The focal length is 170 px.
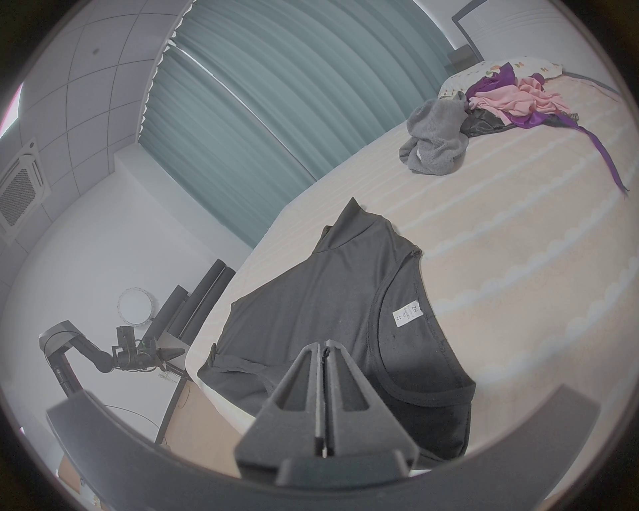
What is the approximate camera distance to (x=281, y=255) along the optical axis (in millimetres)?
619

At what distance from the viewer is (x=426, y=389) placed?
0.11m

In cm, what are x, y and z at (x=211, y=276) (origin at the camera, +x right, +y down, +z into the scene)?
(-148.2, 29.6, 211.5)

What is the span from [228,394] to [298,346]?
0.21 metres

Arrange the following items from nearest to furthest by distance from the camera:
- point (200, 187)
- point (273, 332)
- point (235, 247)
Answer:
point (273, 332), point (200, 187), point (235, 247)

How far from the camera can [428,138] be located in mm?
264

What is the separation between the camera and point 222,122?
1.38m

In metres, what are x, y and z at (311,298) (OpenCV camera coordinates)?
(-0.014, 0.078, 0.310)

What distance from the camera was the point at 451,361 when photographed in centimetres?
11.1

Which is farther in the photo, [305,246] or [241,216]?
[241,216]

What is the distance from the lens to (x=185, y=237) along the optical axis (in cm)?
201.6

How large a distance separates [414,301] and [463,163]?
30.5 centimetres

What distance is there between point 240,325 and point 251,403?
256mm

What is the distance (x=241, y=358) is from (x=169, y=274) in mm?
2277

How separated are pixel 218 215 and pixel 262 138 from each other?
1.46 metres

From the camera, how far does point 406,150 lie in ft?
1.36

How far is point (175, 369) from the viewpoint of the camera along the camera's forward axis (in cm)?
149.1

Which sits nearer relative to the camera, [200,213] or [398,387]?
[398,387]

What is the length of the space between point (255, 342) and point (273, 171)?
1.80 metres

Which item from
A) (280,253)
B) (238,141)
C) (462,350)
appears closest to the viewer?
(462,350)

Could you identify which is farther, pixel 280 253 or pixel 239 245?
pixel 239 245

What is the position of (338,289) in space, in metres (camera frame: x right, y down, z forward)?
(0.031, 0.056, 0.277)

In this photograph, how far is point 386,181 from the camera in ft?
1.42
